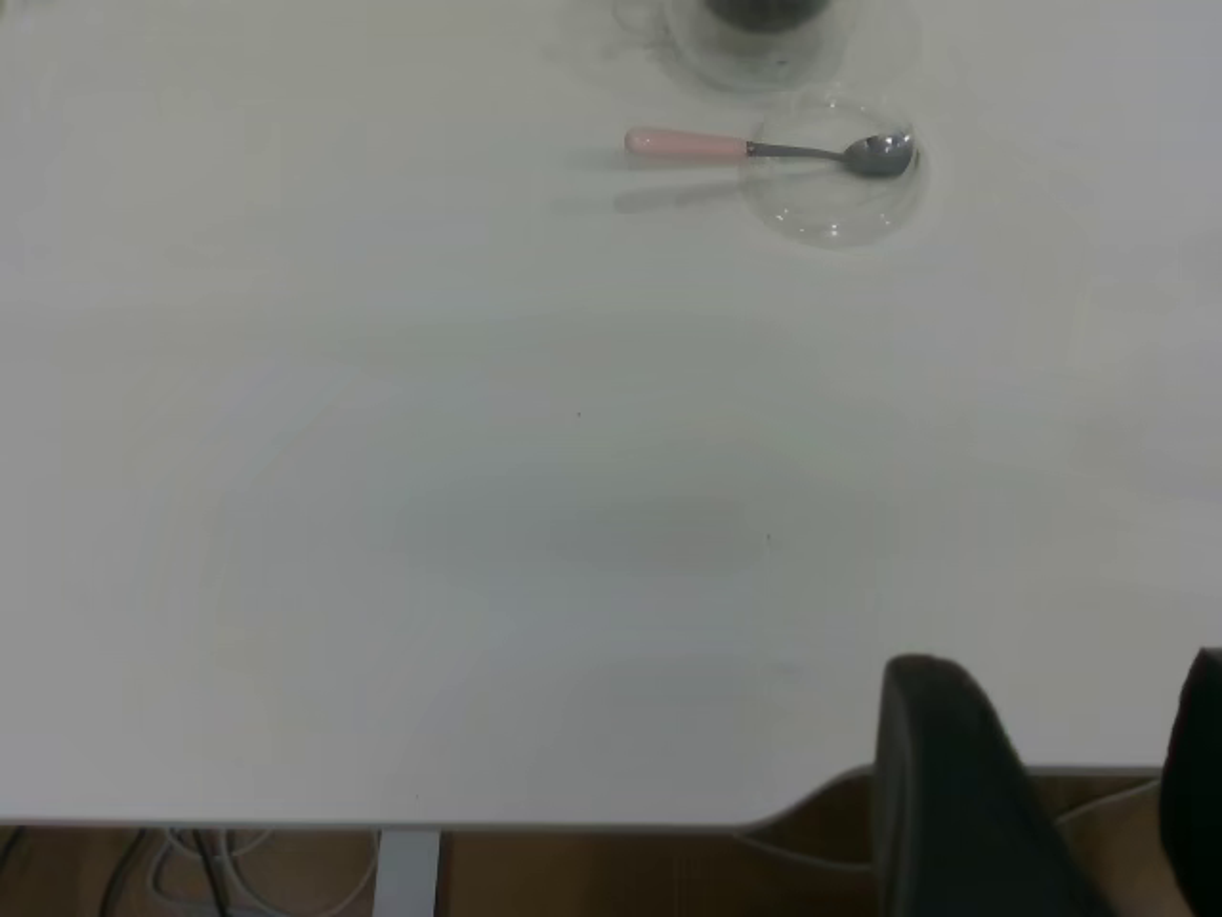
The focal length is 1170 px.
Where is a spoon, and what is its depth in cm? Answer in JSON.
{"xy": [884, 153], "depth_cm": 57.4}
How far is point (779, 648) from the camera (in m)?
0.475
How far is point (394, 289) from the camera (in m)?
0.551
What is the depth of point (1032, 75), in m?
0.595
